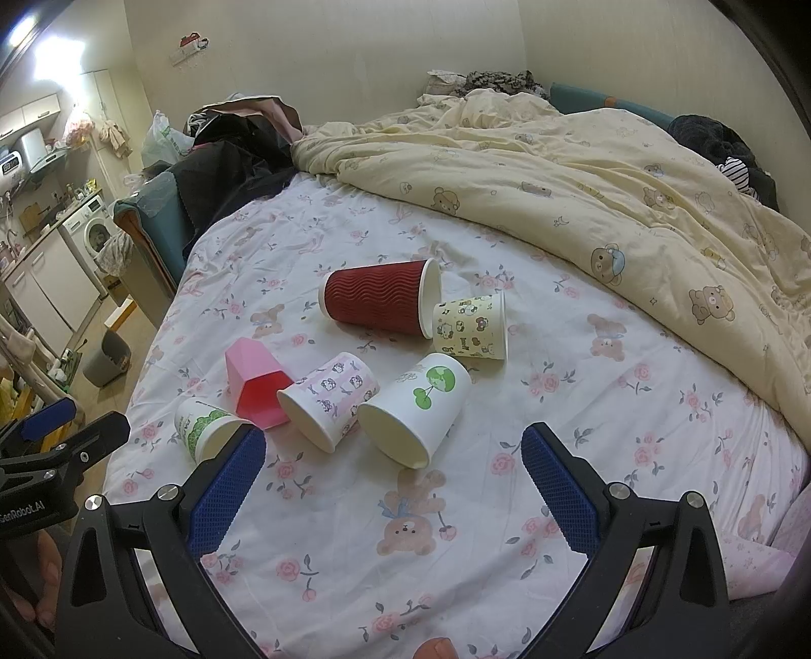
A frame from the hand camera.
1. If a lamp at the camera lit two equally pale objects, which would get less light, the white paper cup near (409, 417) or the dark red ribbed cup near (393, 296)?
the dark red ribbed cup
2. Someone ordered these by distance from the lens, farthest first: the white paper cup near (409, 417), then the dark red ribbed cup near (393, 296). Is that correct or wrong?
wrong
